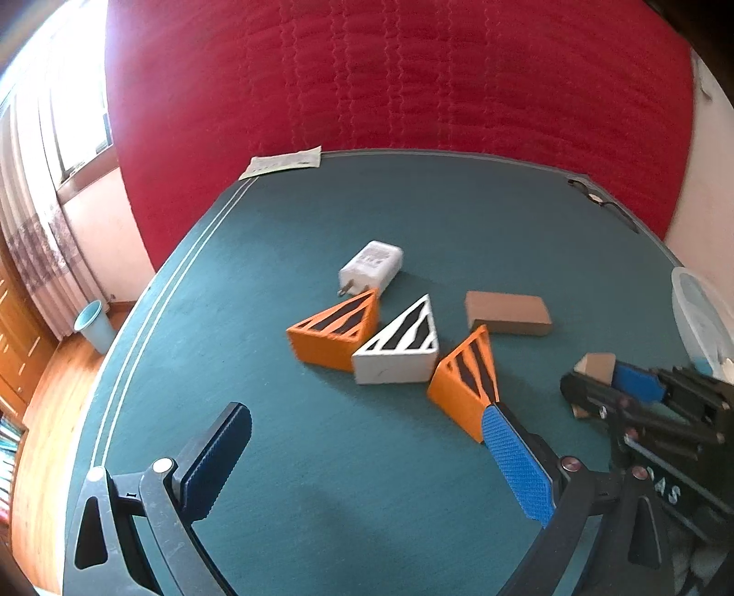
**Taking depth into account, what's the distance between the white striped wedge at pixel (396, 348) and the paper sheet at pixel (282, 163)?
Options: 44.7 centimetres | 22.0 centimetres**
44.7 centimetres

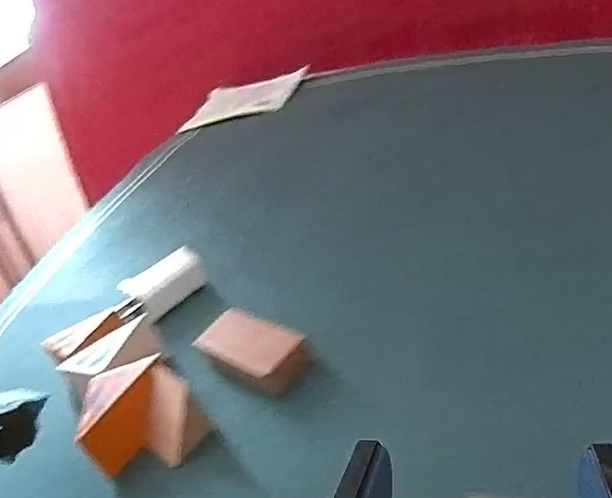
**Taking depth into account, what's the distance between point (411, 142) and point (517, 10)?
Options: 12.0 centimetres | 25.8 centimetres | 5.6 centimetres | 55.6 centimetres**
25.8 centimetres

